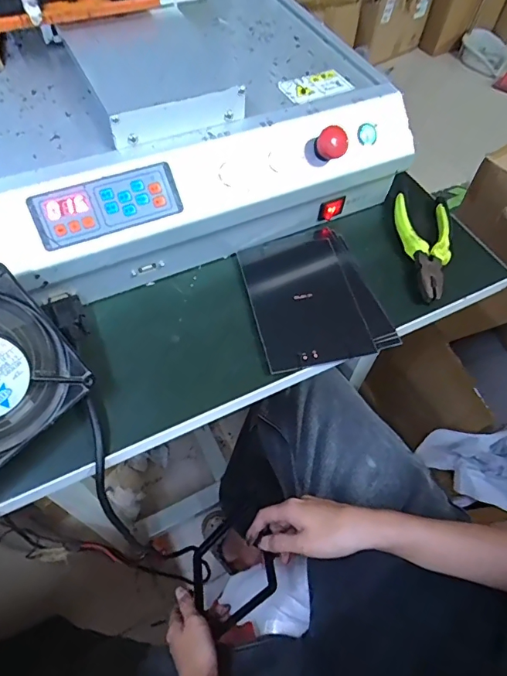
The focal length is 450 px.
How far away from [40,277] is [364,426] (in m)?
0.402

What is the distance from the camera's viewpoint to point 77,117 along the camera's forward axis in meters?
0.397

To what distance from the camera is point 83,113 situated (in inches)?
15.77

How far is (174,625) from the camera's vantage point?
1.747 feet

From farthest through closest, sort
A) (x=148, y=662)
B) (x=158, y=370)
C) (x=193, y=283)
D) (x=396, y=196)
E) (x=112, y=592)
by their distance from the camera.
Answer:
1. (x=112, y=592)
2. (x=148, y=662)
3. (x=396, y=196)
4. (x=193, y=283)
5. (x=158, y=370)

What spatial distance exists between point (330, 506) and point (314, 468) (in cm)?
9.6

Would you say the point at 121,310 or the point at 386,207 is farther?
the point at 386,207

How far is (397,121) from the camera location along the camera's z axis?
0.447 m

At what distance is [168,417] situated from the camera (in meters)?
0.384

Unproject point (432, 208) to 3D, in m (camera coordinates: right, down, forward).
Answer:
(0.207, -0.150, 0.519)

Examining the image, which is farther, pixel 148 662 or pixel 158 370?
pixel 148 662

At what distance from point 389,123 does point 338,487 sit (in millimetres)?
396

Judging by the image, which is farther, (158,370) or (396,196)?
(396,196)

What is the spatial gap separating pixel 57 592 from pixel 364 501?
81.6 centimetres

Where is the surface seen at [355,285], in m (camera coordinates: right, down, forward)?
(0.104, -0.054, 0.458)

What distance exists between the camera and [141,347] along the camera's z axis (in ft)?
1.371

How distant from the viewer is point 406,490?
500mm

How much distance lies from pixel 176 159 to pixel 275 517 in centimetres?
37.1

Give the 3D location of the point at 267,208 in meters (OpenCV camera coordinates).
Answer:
(0.014, -0.125, 0.432)

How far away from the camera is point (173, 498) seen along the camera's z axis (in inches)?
42.78

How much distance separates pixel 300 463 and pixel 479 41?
239.1 cm

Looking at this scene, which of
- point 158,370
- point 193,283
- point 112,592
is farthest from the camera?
point 112,592

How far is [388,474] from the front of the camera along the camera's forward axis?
0.511 meters
